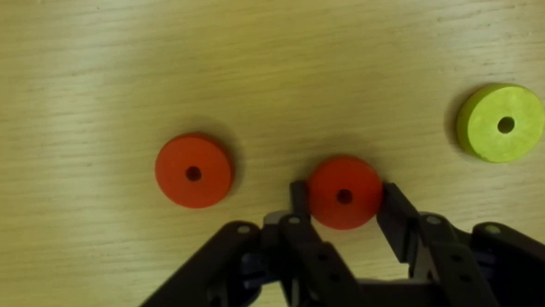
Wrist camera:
1. Identify the one closer to the camera: the spot at (262, 283) or the spot at (500, 210).
Pretty sure it's the spot at (262, 283).
2. the camera and the spot at (103, 155) more than 10 inches apart? True or false?
False.
3. What depth would a depth sensor at the camera report for the spot at (245, 74)?
Depth: 6.2 inches.
4. Measure the spot at (500, 210) to the spot at (103, 155), straight line.
It's about 8.0 inches.
5. Is the spot at (48, 200) at less than 4.3 inches from the camera? True or false?
False.
6. the depth at the spot at (120, 104)?
The depth is 6.4 inches.
